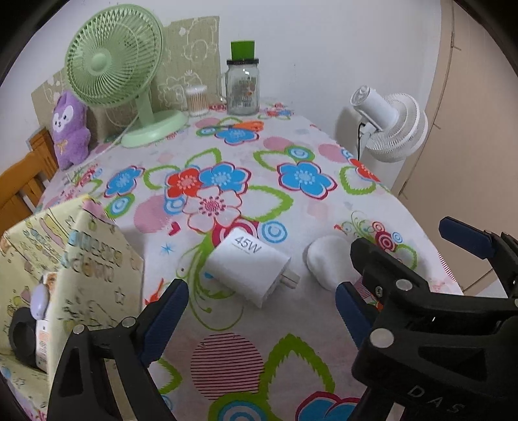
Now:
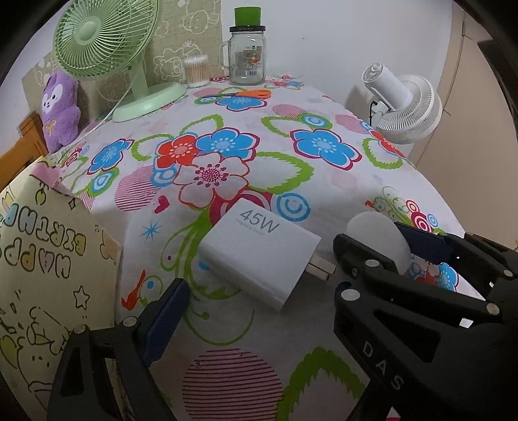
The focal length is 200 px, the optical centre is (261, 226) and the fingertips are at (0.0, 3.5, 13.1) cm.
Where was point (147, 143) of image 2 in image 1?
[157, 173]
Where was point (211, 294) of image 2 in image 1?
[213, 295]
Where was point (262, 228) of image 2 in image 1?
[249, 249]
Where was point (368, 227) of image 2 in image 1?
[325, 249]
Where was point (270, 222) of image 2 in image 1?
[255, 245]
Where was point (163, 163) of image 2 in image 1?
[173, 193]
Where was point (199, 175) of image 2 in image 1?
[203, 206]
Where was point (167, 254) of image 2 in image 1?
[181, 267]
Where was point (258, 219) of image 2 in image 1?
[247, 243]
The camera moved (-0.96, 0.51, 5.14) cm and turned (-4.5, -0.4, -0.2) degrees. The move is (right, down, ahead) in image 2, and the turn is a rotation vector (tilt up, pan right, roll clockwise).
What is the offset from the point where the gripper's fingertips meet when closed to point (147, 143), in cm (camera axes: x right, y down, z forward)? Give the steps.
Same point in image 1: (157, 173)
Lens distortion: too large to triangulate
Estimated depth ≈ 21.3 cm
Right of the camera ≈ -14.8 cm
Down from the camera ≈ -10.8 cm
From the fingertips = (right, down, depth) − fingertips = (-14.8, -10.8, 21.3) − (0.0, 3.5, 13.1) = (-14.8, -14.3, 8.2) cm
Between the fingers? no
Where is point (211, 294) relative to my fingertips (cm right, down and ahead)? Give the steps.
Same point in image 1: (213, 295)
Lens distortion: too large to triangulate
Estimated depth ≈ 11.4 cm
Right of the camera ≈ -3.0 cm
Down from the camera ≈ 4.1 cm
From the fingertips = (right, down, depth) − fingertips = (-3.0, 4.1, 11.4) − (0.0, 3.5, 13.1) = (-3.0, 0.6, -1.7) cm
Between the fingers? maybe
